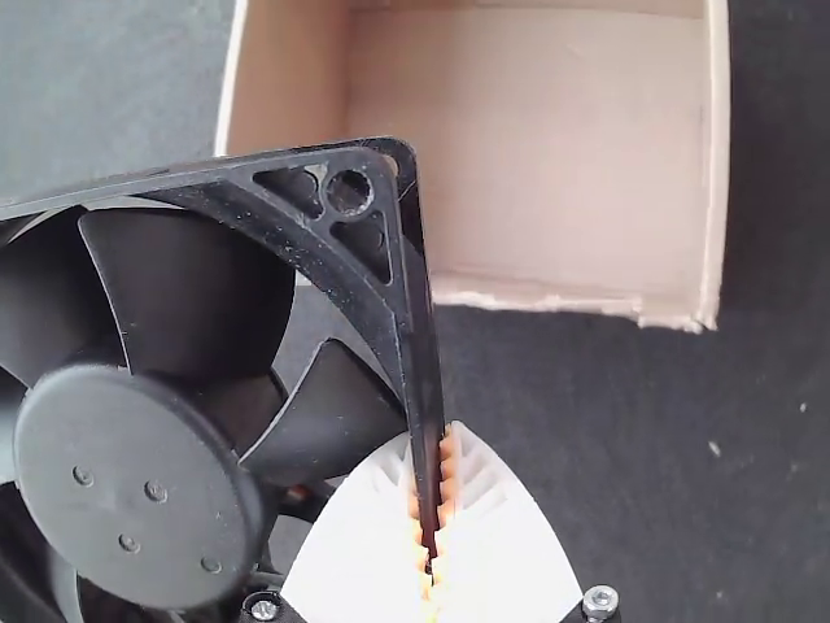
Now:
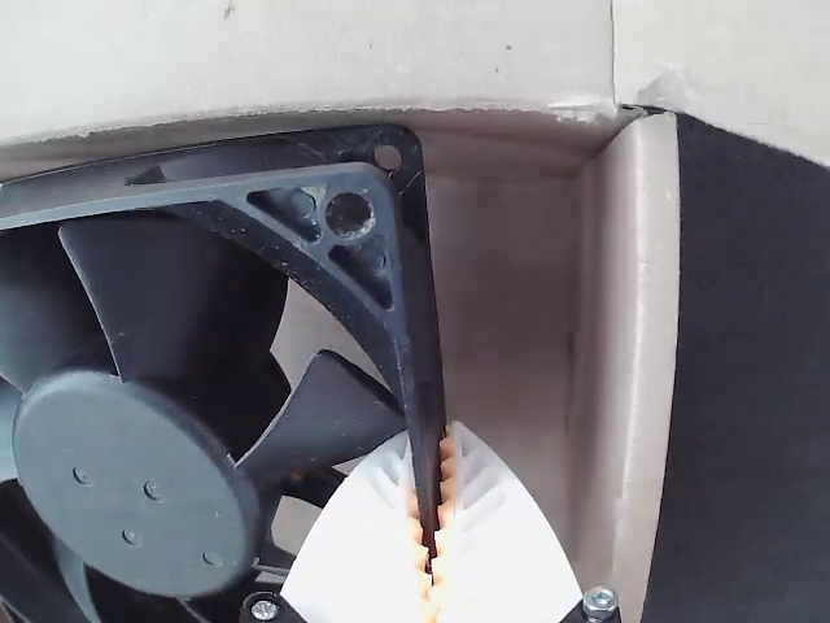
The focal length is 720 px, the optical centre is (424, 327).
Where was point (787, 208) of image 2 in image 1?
[820, 56]
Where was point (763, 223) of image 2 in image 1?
[806, 62]
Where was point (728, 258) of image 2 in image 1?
[786, 79]
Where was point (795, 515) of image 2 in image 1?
out of view
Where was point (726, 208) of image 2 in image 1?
[783, 52]
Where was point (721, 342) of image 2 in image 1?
[786, 126]
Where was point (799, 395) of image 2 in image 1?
out of view
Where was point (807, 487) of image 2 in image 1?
out of view
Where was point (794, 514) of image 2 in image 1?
out of view
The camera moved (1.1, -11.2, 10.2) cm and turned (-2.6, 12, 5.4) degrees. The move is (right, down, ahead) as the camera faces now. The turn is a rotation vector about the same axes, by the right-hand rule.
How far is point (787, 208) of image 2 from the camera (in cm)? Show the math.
Match in image 1: (820, 56)
Lens distortion: too large to triangulate
Depth ~ 16.5 cm
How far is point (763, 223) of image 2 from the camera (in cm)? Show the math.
Match in image 1: (806, 62)
Lens distortion: too large to triangulate
Depth ~ 16.7 cm
